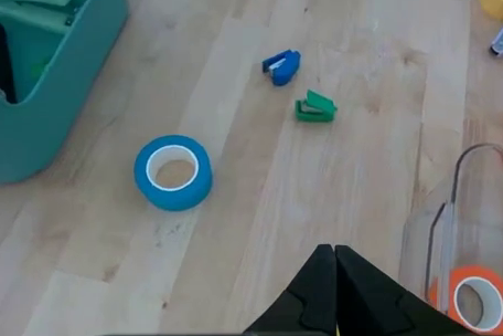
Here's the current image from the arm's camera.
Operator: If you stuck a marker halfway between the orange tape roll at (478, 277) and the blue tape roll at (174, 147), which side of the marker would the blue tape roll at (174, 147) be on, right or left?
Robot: left
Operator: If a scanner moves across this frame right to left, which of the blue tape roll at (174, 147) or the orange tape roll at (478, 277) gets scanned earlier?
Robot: the orange tape roll
